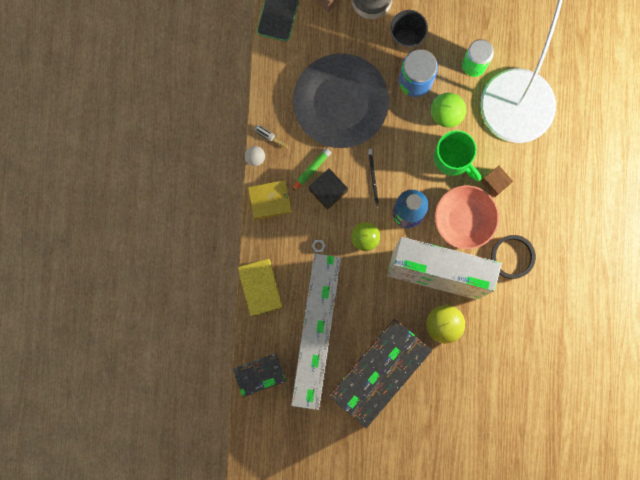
Q1. The bottle at pixel column 410, row 208 is how far from the camera? I need it in m.
A1. Around 2.80 m

Q2. What distance separates the block at pixel column 497, row 181 from the camera? I need it in m.
A2. Around 2.94 m

Q3. checking depth order, the spot at column 244, row 36 or the spot at column 284, row 198 nearer the camera?
A3. The spot at column 284, row 198

Q4. Along the viewing direction, how far away is the spot at column 327, row 182? I need it in m.
A4. Around 2.94 m

Q5. Depth estimate for the plate at pixel column 341, row 100, please. I need it in m.
A5. Around 3.01 m

Q6. How far into the scene is the cup at pixel column 408, row 30, counting from the camera? I need it in m.
A6. Around 3.03 m

